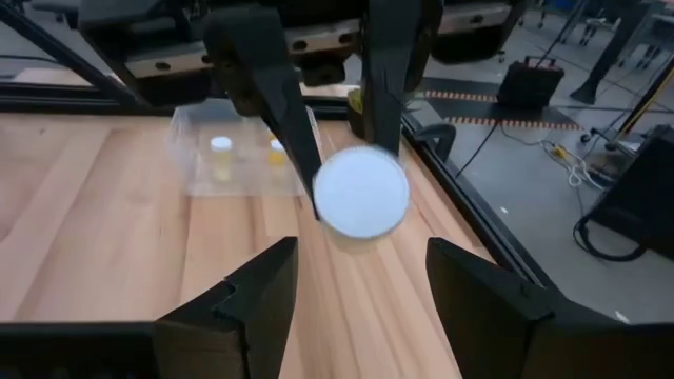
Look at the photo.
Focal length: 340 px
<question>In what sideways direction, relative to this photo, does the small bottle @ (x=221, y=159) have to be moved to line up with the gripper?</question>
<answer>Right.</answer>
<question>To get the small bottle over to the white round cap @ (x=361, y=187), would it have to go right or left in the image?</question>
<answer>Right.</answer>
<question>Which way does the small bottle need to move relative to the camera to reach the white round cap @ (x=361, y=187), farther or closer?</question>
<answer>Closer.</answer>
<question>Hey, if I want the gripper to keep clear of the white round cap @ (x=361, y=187), should it head down or up in the picture?</question>
<answer>Down.</answer>
